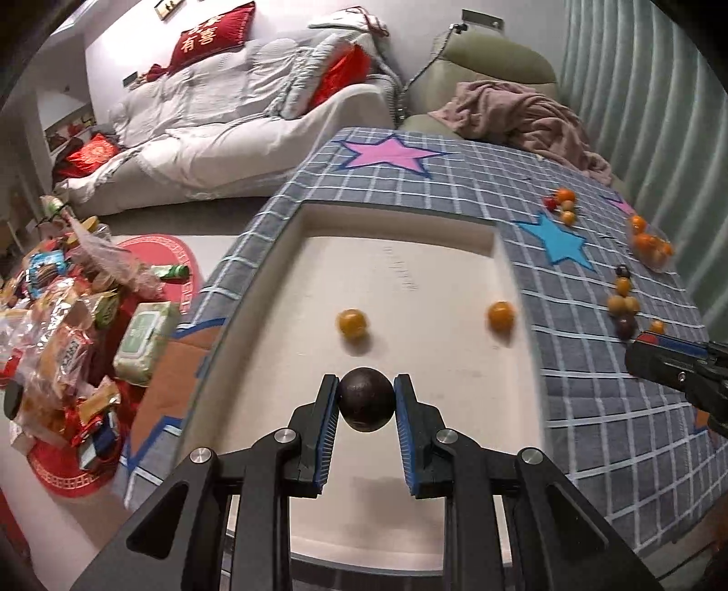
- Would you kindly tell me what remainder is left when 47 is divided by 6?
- The remainder is 5.
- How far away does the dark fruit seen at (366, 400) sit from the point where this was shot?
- 105 mm
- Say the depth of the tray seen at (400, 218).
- 272 mm
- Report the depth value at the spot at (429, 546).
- 115 mm
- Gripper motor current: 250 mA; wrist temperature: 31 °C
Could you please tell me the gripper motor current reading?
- The gripper motor current is 250 mA.
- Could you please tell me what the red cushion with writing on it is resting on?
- The covered sofa.
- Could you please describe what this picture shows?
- A black gripper holds a dark round object above a pale tray in a living room, with small orange round objects nearby and a covered sofa in the background.
